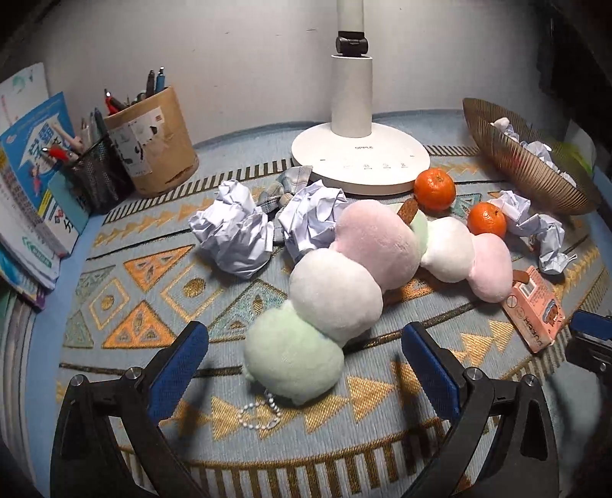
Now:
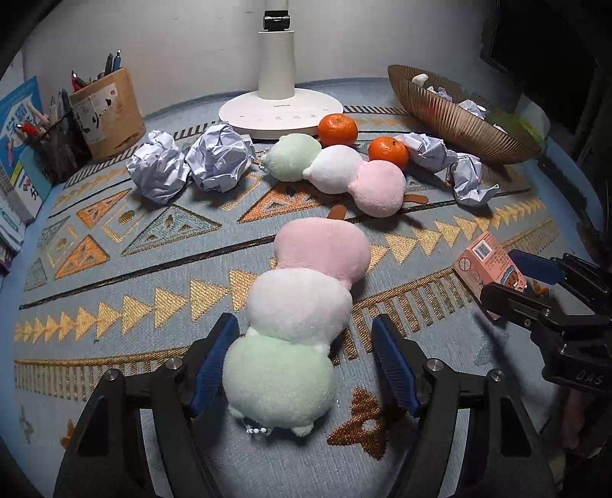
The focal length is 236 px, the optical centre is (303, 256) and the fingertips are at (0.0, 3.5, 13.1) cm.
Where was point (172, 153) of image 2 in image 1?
[256, 218]
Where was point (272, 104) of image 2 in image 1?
[352, 144]
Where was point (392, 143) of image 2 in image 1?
[494, 213]
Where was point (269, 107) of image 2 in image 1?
[351, 149]
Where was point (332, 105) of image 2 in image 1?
[416, 148]
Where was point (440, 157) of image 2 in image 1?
[533, 228]
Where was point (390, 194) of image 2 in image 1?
[505, 284]
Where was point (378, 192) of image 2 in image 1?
[497, 282]
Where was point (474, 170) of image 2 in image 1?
[558, 238]
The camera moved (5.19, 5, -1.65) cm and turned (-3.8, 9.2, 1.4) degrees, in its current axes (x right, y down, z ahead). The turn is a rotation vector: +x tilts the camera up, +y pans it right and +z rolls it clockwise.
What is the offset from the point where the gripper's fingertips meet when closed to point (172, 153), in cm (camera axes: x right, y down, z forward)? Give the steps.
Match in image 1: (256, 218)
Lens distortion: too large to triangulate
Depth by eye ≈ 15.5 cm
Right of the camera ≈ -10.5 cm
Down from the camera ≈ -8.2 cm
From the fingertips = (right, down, depth) - fingertips = (-10.5, -8.2, 15.5) - (0.0, 3.5, 13.1) = (-10.5, -11.7, 2.4) cm
Between the fingers? no
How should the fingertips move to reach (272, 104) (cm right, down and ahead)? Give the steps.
Match in image 1: (352, 144)
Lens distortion: too large to triangulate
Depth by eye ≈ 25.0 cm
Right of the camera ≈ -4.0 cm
Down from the camera ≈ -19.0 cm
From the fingertips = (right, down, depth) - fingertips = (-4.0, -19.0, 25.0) - (0.0, 3.5, 13.1) = (-4.0, -22.5, 11.9) cm
Between the fingers? no
